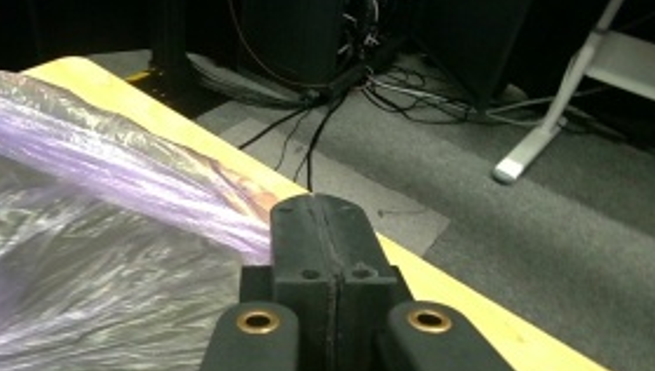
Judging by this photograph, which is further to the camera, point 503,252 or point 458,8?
point 458,8

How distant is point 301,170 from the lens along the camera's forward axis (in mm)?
1530

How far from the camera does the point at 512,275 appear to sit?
4.365ft

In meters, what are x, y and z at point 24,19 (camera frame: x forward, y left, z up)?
(1.256, 0.789, 0.434)

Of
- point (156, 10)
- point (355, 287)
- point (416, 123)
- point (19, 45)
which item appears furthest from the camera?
point (416, 123)

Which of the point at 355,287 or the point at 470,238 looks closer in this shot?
the point at 355,287

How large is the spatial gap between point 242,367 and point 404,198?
1449mm

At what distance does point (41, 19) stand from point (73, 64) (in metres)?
0.930

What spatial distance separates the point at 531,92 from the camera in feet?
6.243

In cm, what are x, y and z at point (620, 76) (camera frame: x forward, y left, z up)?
(165.6, -88.1, 32.9)

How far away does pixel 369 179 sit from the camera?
5.023 feet

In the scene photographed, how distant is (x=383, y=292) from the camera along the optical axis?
0.084 metres

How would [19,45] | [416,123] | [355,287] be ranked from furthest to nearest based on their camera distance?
[416,123], [19,45], [355,287]

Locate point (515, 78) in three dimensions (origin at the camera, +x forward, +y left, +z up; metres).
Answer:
(1.908, -0.661, 0.379)

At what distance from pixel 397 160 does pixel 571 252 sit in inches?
21.08

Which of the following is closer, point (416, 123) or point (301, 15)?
point (301, 15)

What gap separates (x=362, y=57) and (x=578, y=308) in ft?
3.478

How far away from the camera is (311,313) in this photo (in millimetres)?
83

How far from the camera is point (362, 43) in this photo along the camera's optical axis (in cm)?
182.1

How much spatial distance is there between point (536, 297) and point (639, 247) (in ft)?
1.348

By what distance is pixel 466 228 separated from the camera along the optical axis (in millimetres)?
1436

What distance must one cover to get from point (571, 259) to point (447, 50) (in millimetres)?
815

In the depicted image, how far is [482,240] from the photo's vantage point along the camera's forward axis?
4.624ft
